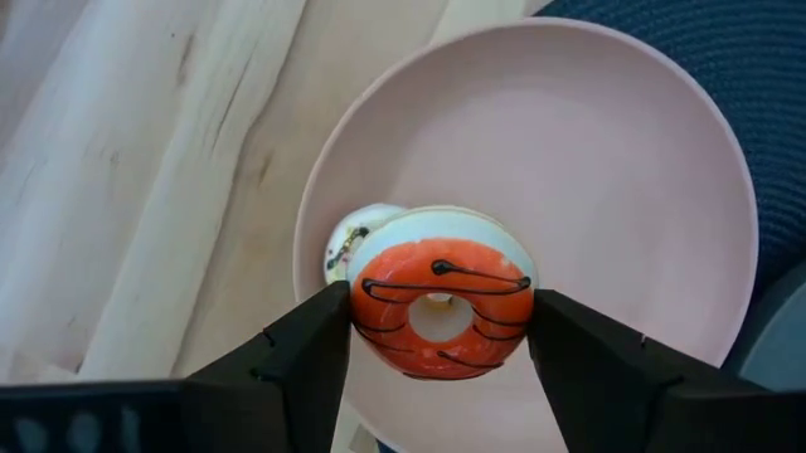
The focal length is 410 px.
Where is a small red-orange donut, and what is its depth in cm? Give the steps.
Pixel: (441, 251)
Edge pixels: (351, 293), (532, 293)
Size in the image = 532 - 351 = 181 px
Real size ~ 4.0 cm
Depth = focal length * real size / size in the image = 410 * 4.0 / 181 = 9.1 cm
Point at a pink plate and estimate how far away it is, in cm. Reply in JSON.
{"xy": [538, 125], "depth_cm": 17.6}
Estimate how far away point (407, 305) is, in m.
0.089
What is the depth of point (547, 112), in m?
0.175
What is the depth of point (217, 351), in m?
0.183
